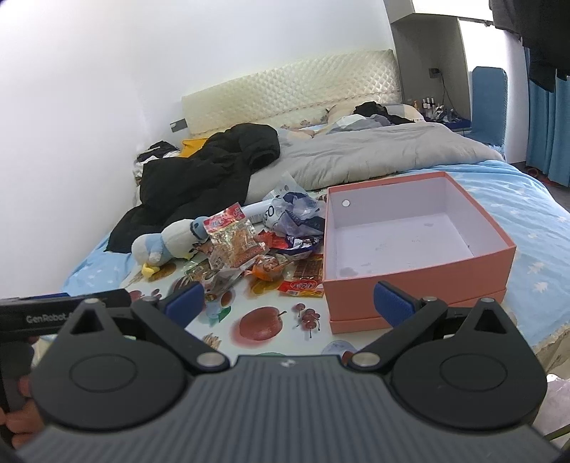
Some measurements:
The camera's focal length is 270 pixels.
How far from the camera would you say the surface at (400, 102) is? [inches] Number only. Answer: 72.9
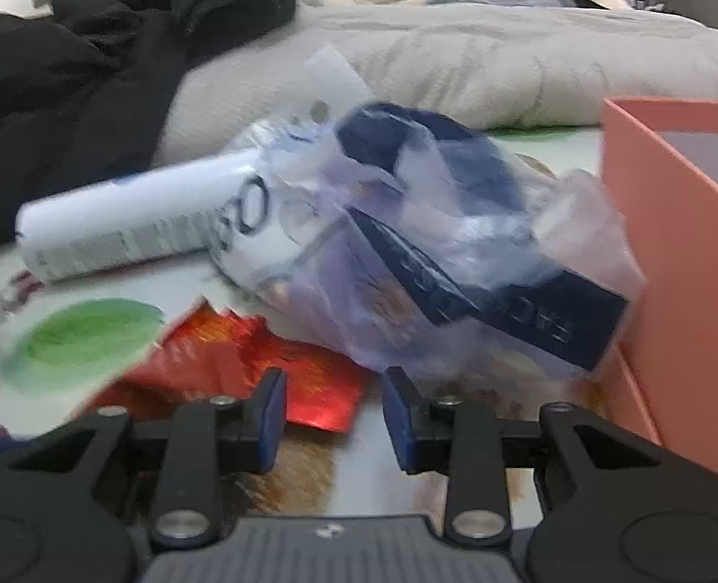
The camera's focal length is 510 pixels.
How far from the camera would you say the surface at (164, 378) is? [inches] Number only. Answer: 6.9
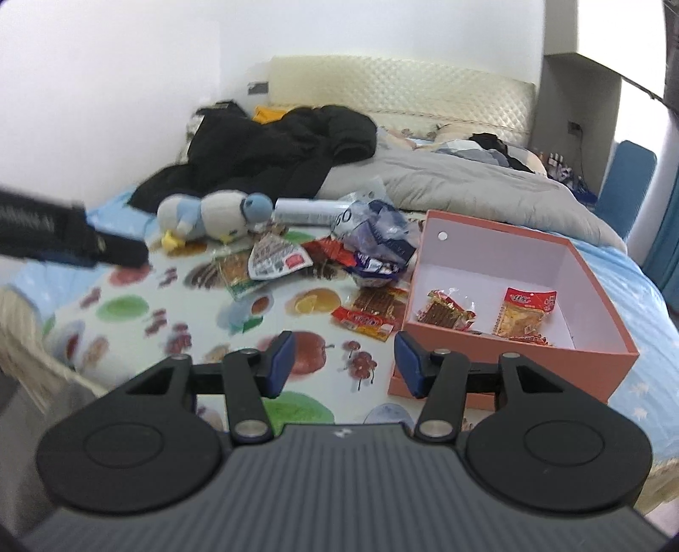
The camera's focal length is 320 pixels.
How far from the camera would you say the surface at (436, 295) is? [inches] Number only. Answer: 20.2
